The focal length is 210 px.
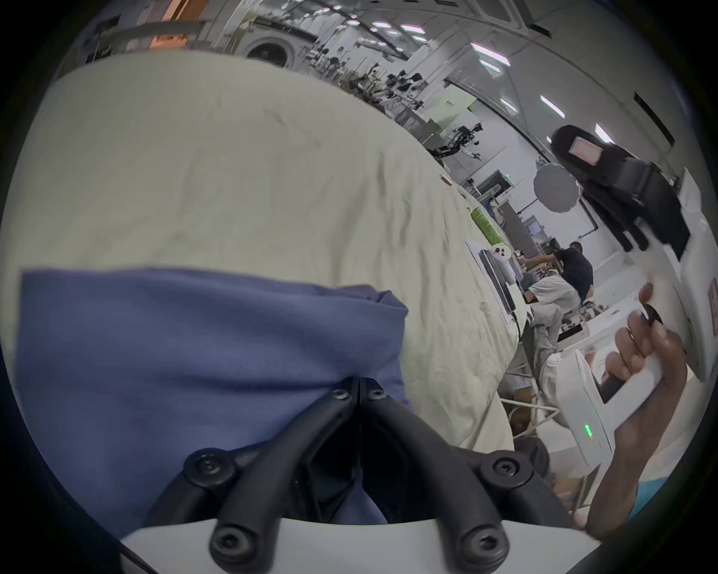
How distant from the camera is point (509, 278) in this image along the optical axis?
550 millimetres

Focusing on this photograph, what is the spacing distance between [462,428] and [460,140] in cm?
474.0

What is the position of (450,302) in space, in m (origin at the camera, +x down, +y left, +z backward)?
(0.019, -0.116, -0.254)

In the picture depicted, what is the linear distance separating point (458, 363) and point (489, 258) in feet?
1.217

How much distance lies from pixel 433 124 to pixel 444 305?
545.3 centimetres

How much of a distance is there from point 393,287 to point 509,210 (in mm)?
3650

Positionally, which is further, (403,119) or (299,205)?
(403,119)

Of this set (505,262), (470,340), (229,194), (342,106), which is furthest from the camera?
(505,262)

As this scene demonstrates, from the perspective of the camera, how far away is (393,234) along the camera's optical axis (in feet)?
0.818

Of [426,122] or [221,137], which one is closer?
[221,137]

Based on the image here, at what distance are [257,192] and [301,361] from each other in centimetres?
13.6

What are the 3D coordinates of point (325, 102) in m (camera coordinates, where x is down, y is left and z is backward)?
(-0.449, 0.082, -0.379)

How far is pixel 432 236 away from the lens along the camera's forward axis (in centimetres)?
31.6

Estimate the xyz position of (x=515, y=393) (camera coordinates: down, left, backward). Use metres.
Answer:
(1.027, -1.513, -1.519)

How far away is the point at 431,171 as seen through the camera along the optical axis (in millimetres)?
606

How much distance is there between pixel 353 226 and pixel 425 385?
0.166 m

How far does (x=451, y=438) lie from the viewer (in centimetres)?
15.6

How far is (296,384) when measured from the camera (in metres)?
0.103

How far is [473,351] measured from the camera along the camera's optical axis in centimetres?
23.9

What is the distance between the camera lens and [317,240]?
0.558 ft

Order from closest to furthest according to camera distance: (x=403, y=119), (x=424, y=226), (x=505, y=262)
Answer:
(x=424, y=226) < (x=505, y=262) < (x=403, y=119)

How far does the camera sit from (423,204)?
1.213ft

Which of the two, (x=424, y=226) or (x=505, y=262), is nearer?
(x=424, y=226)
